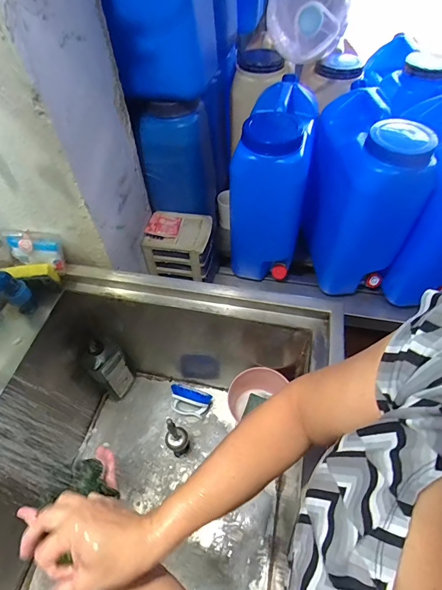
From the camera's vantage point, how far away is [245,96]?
1.002m

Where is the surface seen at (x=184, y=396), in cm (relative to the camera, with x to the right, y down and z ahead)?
(-9.8, 27.6, 94.4)

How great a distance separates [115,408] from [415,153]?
96.2 cm

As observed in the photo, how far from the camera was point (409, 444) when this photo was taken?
24.1cm

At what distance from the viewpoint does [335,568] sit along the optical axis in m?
0.262

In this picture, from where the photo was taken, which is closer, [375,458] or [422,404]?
[422,404]

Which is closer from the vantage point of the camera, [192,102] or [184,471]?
[192,102]

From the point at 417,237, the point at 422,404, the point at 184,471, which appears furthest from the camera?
the point at 184,471

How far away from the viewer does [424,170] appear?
2.131 feet

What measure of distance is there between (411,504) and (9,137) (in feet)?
2.183

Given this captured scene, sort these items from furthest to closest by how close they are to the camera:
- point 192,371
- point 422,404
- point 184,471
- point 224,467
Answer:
point 192,371 → point 184,471 → point 224,467 → point 422,404

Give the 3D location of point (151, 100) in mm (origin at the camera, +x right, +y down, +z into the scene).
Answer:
(-155, -431, 767)

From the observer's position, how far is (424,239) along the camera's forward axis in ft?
2.553

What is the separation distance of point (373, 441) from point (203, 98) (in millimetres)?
880

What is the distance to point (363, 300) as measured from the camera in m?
0.965

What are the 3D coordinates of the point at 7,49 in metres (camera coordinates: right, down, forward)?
(-0.260, -0.297, 0.420)

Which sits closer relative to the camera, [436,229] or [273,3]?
[436,229]

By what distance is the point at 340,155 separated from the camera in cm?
75.8

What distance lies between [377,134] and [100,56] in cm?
52.5

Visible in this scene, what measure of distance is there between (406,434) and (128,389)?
90.0cm

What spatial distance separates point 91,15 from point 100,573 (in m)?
0.758

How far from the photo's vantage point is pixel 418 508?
0.719 feet

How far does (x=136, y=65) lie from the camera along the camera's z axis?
71.1cm
